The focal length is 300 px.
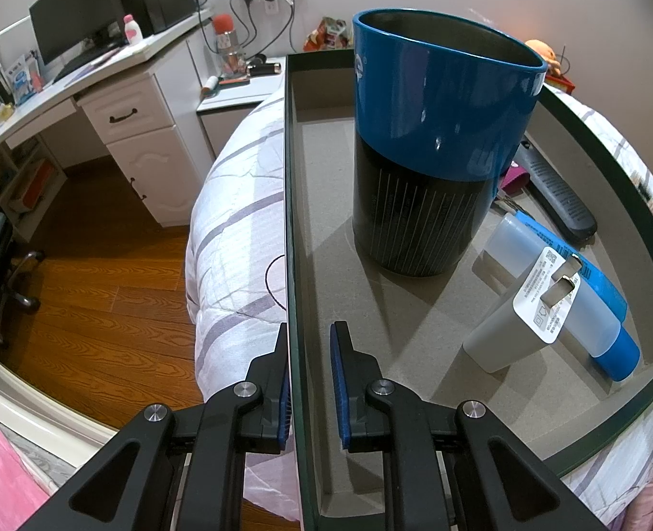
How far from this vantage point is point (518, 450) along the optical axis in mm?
50

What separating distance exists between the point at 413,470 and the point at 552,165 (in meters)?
0.269

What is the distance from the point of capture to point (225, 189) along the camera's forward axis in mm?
191

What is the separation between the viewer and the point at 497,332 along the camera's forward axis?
100 millimetres

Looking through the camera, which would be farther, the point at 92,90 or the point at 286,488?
the point at 92,90

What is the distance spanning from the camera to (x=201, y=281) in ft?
0.540

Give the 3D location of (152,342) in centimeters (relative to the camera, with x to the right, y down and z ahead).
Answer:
(-58.0, 26.5, 84.7)

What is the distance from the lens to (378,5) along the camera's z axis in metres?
0.760

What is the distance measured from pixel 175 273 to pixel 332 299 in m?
0.998

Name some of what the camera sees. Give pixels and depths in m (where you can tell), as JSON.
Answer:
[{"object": "white charger", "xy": [516, 319], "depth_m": 0.087}, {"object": "box", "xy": [292, 209]}, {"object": "blue-capped case", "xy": [592, 319]}, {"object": "blue-and-black cup", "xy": [434, 141], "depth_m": 0.082}]

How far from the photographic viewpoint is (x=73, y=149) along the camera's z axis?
1.274 m

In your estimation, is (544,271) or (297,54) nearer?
(544,271)

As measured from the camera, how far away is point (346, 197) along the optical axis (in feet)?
0.585

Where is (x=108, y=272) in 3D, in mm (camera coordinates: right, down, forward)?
(-905, 40, 990)

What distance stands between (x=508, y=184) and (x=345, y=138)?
0.409 feet

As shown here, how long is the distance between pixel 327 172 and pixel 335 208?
0.032 metres

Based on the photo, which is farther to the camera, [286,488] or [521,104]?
[286,488]

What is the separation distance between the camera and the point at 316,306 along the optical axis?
14.5 centimetres
